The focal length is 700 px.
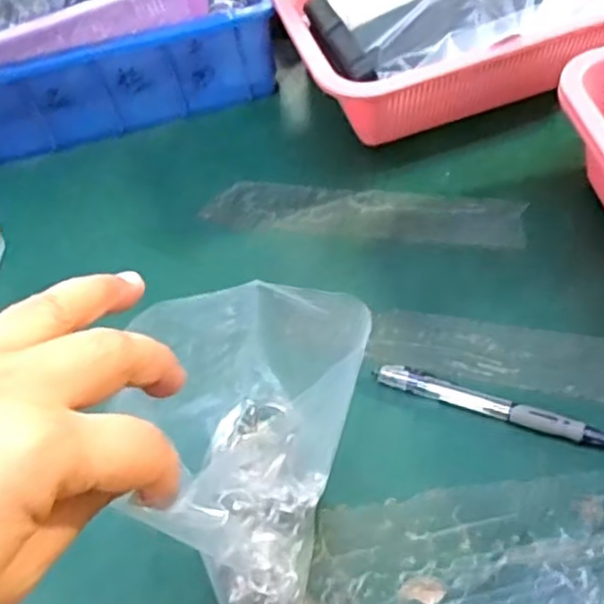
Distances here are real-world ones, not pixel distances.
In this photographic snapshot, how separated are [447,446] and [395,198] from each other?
19.7cm

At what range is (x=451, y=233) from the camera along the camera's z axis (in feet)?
1.581

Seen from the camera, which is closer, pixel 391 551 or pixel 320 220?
pixel 391 551

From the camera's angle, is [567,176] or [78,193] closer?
[567,176]

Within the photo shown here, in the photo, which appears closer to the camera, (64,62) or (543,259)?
(543,259)

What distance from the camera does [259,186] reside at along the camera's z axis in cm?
53.9

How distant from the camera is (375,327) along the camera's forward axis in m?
0.440

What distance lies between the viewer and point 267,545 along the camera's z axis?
333mm

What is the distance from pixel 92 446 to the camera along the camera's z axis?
7.72 inches

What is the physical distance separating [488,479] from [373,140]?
270mm

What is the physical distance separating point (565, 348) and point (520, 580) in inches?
5.51

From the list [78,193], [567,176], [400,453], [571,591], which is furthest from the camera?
[78,193]

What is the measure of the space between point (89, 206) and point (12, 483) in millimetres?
389

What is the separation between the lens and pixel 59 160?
0.579m

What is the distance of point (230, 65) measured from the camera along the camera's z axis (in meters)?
0.568

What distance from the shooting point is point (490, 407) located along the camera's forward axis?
393mm

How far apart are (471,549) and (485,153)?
302mm

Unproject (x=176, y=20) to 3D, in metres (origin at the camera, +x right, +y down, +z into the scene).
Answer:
(-0.096, -0.217, 0.548)

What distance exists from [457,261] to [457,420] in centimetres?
12.0

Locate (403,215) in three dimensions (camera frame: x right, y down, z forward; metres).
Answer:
(0.072, -0.062, 0.496)

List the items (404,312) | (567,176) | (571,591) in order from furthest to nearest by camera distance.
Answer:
(567,176) → (404,312) → (571,591)

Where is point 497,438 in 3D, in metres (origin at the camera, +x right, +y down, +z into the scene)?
(0.109, 0.076, 0.386)

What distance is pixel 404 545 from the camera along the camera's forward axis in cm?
36.0
